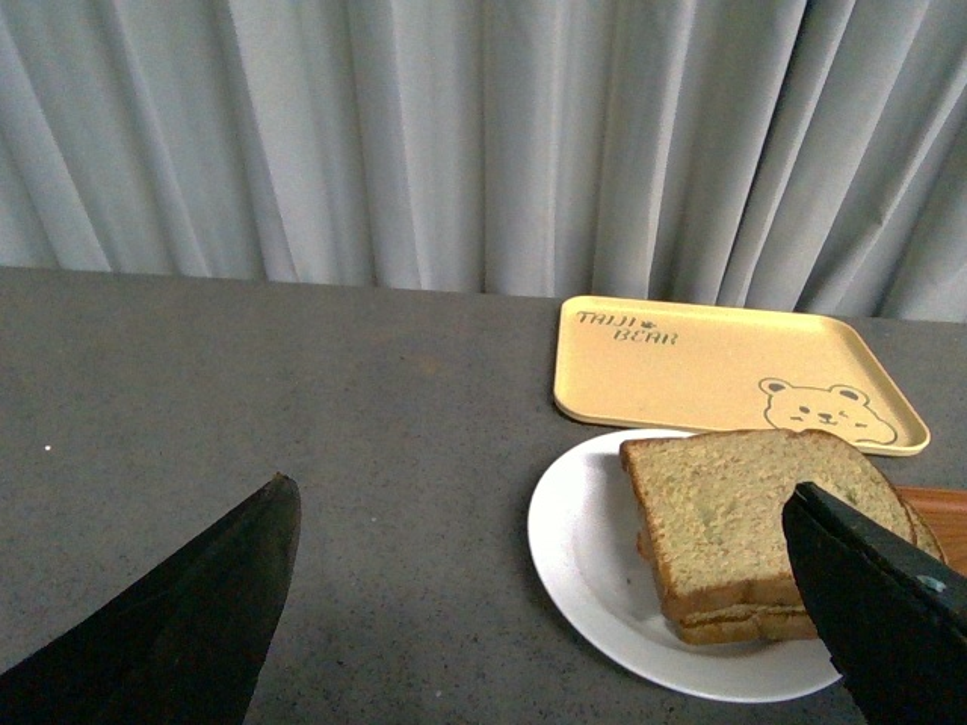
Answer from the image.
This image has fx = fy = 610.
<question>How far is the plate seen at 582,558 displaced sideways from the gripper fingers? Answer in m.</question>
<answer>0.053 right</answer>
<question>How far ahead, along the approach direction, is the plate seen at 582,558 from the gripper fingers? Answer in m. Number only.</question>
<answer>0.188</answer>
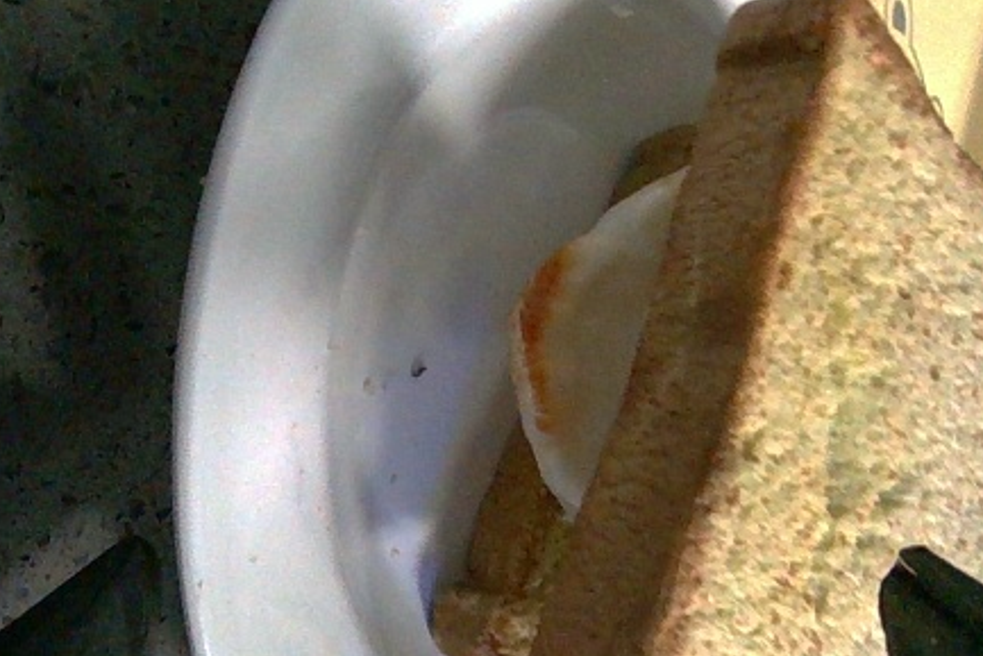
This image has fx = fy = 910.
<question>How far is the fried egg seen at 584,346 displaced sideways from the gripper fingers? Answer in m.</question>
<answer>0.015 right</answer>
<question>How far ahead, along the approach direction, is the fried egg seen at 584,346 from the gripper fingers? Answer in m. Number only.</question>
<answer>0.048</answer>
